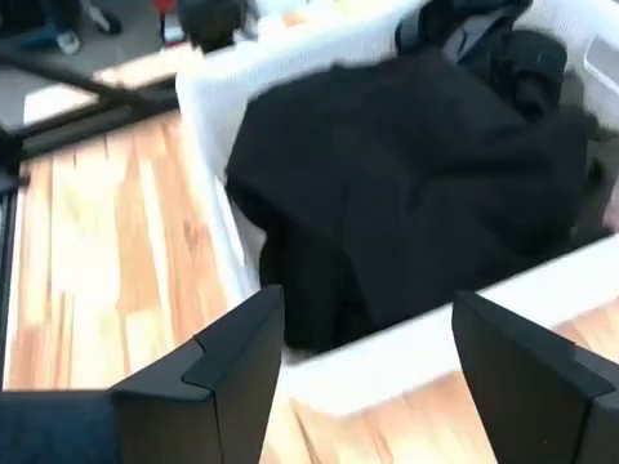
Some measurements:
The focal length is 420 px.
How much farther into the scene does the spot at pixel (45, 263) lie than the spot at pixel (468, 329), in millimetres? A rough figure will do. Just the number. 471
If you measured from the camera, would the spot at pixel (526, 62) or the spot at pixel (32, 239) be closer? spot at pixel (526, 62)
Looking at this photo, what's the depth of the spot at pixel (161, 233), in millimetres? A rough figure will do. Just the number. 562
Tell me how far into the scene the spot at pixel (170, 170) sits, measured from the camera. Give it in millimetres. A rough figure will do. Just the number. 625
What is the depth value of the spot at pixel (494, 373), in millimetres? A rough figure will do. Just the number. 83
